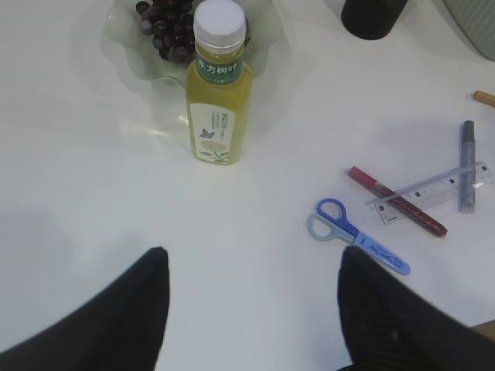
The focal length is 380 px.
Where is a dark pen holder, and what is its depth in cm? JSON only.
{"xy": [368, 19], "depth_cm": 53.7}
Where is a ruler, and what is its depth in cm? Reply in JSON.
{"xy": [438, 188], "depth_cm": 46.3}
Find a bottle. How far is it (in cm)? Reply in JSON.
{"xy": [219, 80], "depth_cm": 32.6}
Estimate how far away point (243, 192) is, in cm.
45.1
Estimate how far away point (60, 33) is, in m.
0.522
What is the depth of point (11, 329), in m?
0.375
